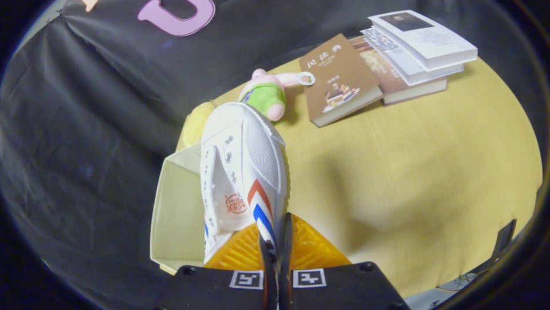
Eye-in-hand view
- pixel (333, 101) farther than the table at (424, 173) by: 10 centimeters
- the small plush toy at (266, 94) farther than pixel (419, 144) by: 13 centimeters
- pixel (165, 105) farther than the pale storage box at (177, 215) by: 54 centimeters
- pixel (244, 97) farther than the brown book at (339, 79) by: 7 centimeters
